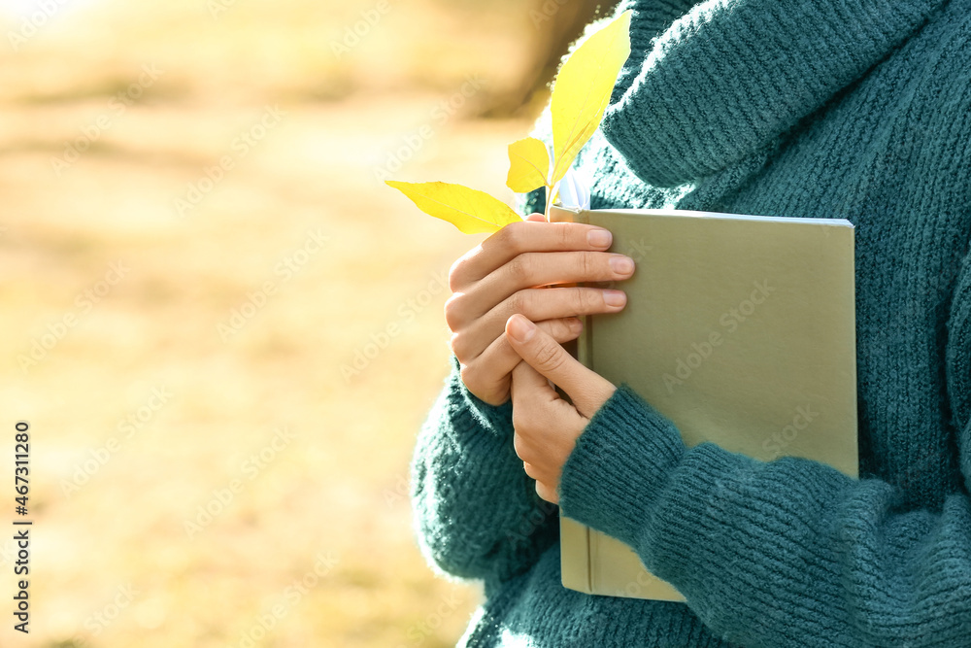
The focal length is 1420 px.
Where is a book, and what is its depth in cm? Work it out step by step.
Pixel: (722, 350)
Edges: (609, 595), (784, 219)
Apparent size = √((784 - 609)² + (595 - 219)²) = 415 px
Physical size ≈ 22.8 cm
Depth = focal length × physical size / apparent size = 1420 × 22.8 / 415 = 78.0 cm
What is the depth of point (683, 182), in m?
0.857
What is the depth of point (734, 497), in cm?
75.5
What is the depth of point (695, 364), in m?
0.792
